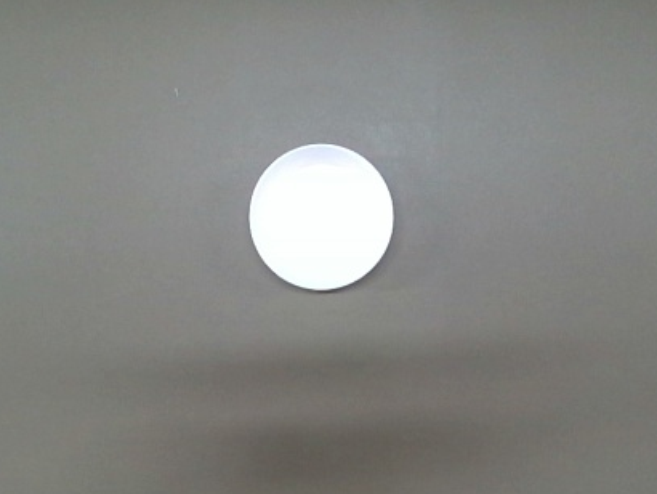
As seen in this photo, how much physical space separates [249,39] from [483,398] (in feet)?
1.268

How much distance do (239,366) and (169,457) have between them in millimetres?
114

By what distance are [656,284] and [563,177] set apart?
0.426ft

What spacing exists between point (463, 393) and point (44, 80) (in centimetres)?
47.5

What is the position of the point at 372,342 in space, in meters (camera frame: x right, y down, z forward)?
(0.041, 0.088, 0.570)

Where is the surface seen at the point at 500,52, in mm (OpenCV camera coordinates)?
(148, -167, 549)

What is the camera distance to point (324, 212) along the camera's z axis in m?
0.561

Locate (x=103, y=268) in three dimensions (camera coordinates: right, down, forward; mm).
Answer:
(-209, 20, 574)

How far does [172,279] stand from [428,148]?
261 millimetres

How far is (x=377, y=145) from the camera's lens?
56.1cm

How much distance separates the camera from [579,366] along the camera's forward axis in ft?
1.847

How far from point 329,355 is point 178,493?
20.0cm

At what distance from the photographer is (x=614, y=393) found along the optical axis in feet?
1.848

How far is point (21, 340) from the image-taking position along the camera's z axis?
22.80 inches

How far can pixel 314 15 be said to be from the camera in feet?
1.826

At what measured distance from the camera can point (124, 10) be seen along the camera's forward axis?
1.846 feet

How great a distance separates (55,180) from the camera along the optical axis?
1.873 ft

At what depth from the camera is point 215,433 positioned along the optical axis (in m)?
0.577
